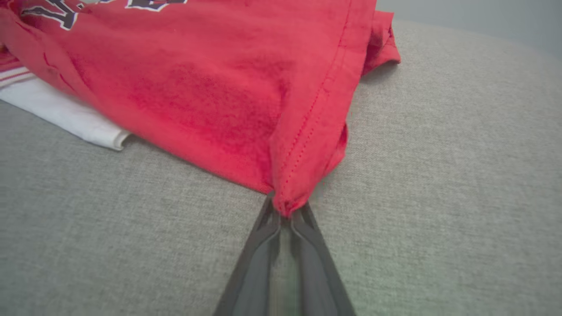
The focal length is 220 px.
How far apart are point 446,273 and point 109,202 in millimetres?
144

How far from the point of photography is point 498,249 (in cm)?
8.8

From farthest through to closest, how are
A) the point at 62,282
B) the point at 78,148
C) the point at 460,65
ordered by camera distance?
the point at 460,65 → the point at 78,148 → the point at 62,282

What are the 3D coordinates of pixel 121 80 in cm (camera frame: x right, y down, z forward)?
(-9.4, -5.6, 12.5)

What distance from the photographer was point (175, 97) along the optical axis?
0.382ft

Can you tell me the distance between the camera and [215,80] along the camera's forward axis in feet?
0.371

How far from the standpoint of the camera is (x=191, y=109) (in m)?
0.114

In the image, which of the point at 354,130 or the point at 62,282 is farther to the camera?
the point at 354,130

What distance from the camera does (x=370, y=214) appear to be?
0.094 meters

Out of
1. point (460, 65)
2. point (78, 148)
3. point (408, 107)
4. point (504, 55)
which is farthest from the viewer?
point (504, 55)

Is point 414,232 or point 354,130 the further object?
point 354,130

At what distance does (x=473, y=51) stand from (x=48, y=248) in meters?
0.359

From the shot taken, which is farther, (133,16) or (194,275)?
(133,16)

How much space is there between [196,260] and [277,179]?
44 millimetres

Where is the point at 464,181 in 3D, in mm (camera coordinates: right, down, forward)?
(93, 3, 107)

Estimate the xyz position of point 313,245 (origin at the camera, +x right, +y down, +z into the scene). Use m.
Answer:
(0.010, 0.022, 0.069)

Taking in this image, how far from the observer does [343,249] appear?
3.38 inches

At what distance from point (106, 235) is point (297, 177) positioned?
0.082m

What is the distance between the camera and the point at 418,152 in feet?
0.383

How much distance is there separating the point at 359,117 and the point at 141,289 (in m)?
0.134

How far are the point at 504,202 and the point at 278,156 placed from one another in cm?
11.3

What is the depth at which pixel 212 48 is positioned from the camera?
125 millimetres

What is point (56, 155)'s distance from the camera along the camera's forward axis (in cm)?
10.7
